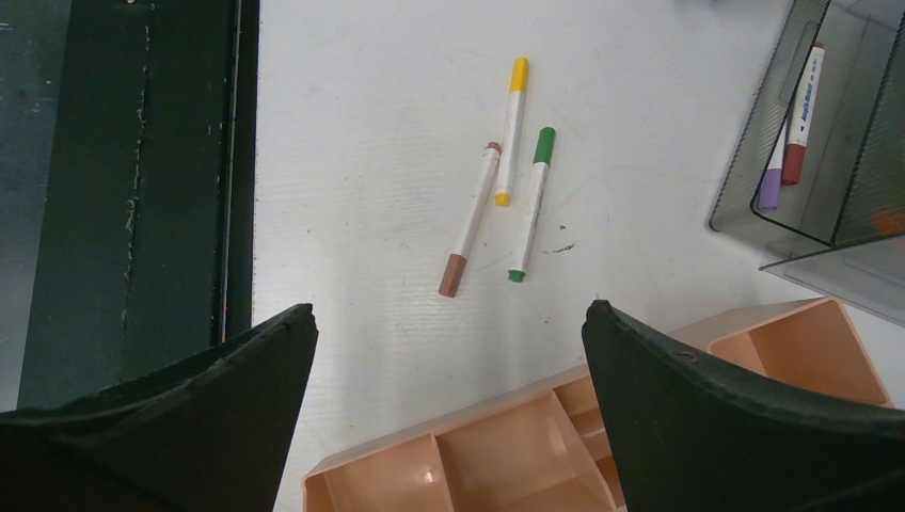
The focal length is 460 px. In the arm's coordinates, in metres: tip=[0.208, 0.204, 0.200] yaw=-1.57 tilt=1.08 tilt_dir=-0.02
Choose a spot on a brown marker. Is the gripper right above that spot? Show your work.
Brown marker: pixel (457, 260)
Going straight down, the gripper lands at: (445, 335)
Gap right in the picture ≈ 0.009 m
Gap up in the picture ≈ 0.053 m
Picture right, in the arm's axes = (cos(yaw), sin(yaw)) = (cos(-1.57), sin(-1.57)) = (0.001, -1.000)
Picture up, in the arm's axes = (-sin(yaw), cos(yaw)) = (1.000, 0.001)
Move = gap right × picture right + gap up × picture up = 0.009 × (0.001, -1.000) + 0.053 × (1.000, 0.001) = (0.053, -0.009) m
New position = tip + move = (0.208, 0.204) + (0.053, -0.009) = (0.261, 0.195) m
Distance to move = √(0.053² + (-0.009)²) = 0.054 m
Lined up (within 0.02 m)? 0.054 ≥ 0.02, so no
